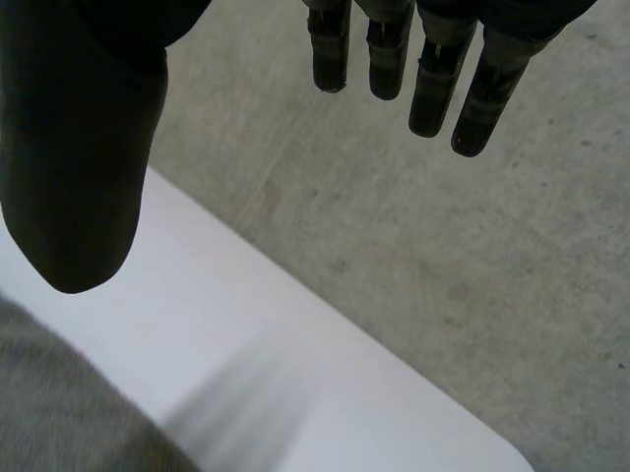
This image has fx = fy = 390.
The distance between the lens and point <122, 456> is 29 centimeters.
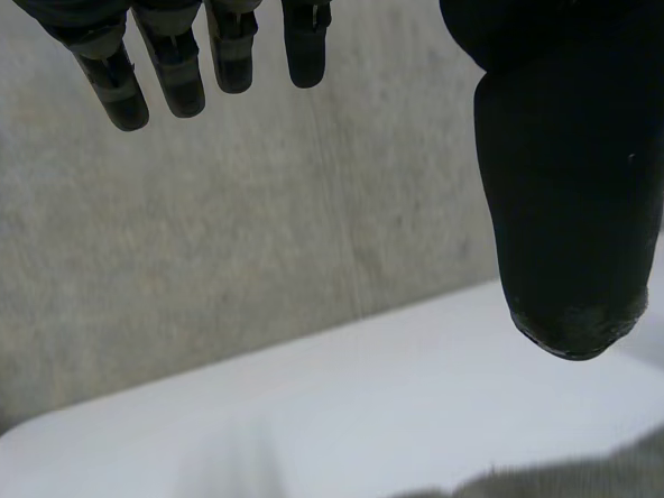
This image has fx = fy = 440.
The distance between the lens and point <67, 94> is 59 centimeters.
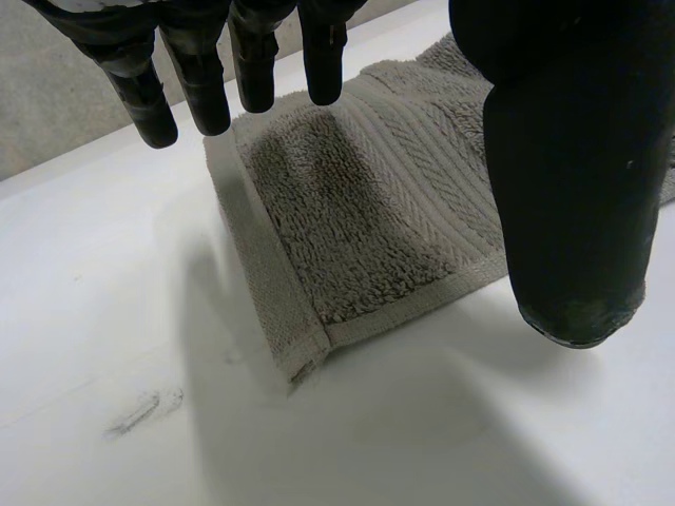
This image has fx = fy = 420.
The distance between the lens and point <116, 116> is 59 centimeters.
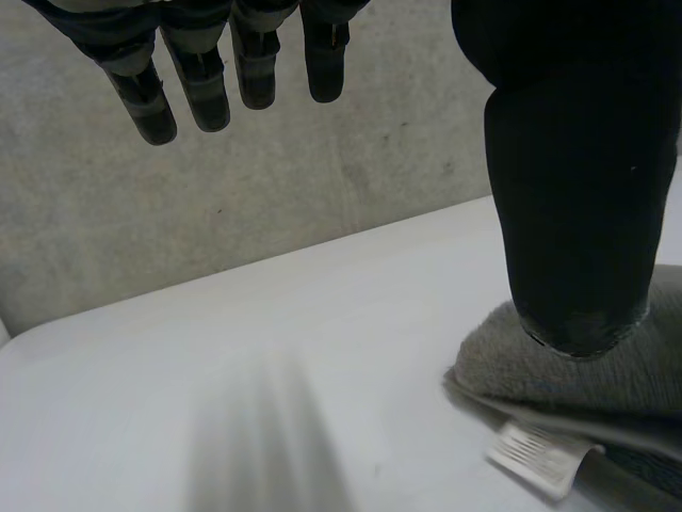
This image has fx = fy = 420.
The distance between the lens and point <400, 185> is 77 centimeters.
